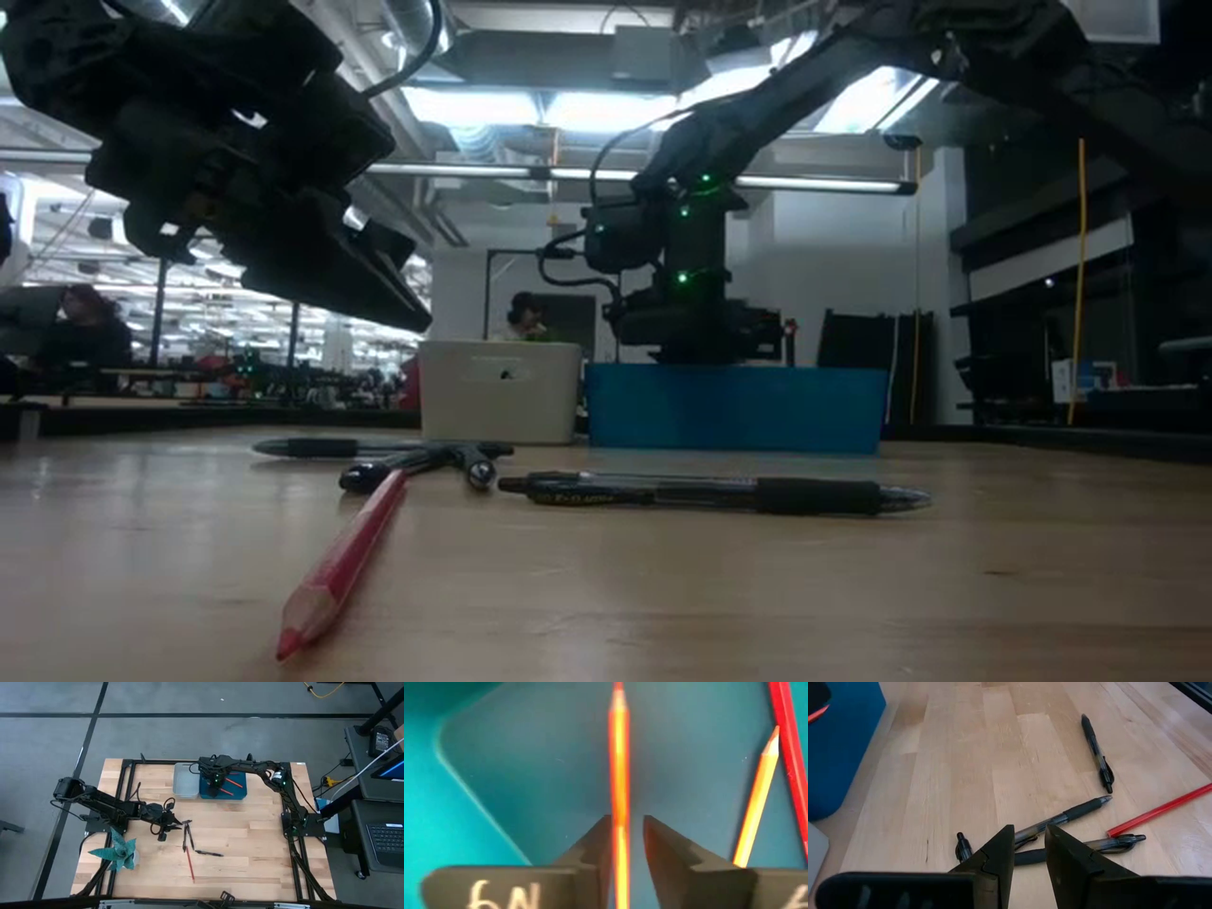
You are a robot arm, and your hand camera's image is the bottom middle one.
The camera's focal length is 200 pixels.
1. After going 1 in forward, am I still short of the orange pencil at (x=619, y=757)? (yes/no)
no
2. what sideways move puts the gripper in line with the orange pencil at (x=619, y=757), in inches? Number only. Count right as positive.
-0.1
